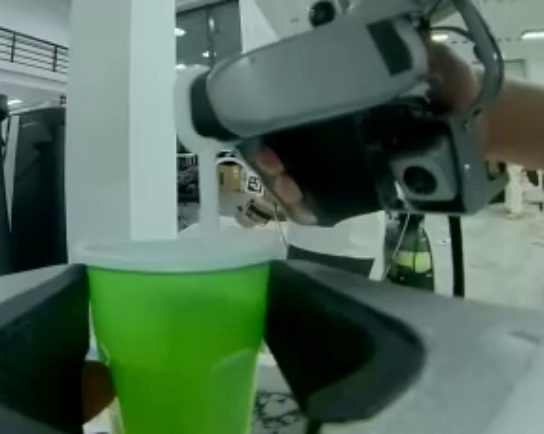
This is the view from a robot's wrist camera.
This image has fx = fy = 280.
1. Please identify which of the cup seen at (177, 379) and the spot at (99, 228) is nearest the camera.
Going with the cup seen at (177, 379).
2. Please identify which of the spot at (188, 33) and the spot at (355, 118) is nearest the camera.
Going with the spot at (355, 118).
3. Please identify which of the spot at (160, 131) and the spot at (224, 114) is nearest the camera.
Going with the spot at (224, 114).
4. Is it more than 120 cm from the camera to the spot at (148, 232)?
No.
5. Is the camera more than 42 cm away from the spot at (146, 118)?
Yes.
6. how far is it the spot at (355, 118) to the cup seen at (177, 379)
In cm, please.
My estimate is 13.9 cm.
